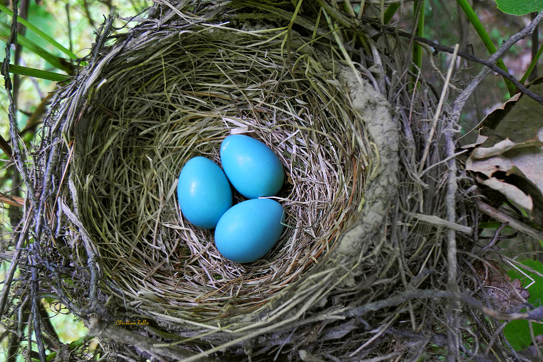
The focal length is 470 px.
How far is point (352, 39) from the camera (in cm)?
15.9
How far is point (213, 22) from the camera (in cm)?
17.1
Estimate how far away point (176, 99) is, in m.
0.199
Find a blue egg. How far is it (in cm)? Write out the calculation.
Pixel: (203, 192)
Endpoints: (198, 156), (207, 228)
Size in the image = sqrt((207 - 198)**2 + (228 - 156)**2) = 73 px
Actual size ~ 2.9 cm
Distance from the camera = focal length * actual size / size in the image = 470 * 2.9 / 73 = 18.7 cm
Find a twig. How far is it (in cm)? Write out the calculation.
Pixel: (438, 110)
Endpoints: (420, 173), (457, 44)
Size in the image = sqrt((457 - 420)**2 + (173 - 44)**2) = 134 px
Actual size ~ 4.1 cm
Distance from the camera = focal length * actual size / size in the image = 470 * 4.1 / 134 = 14.4 cm
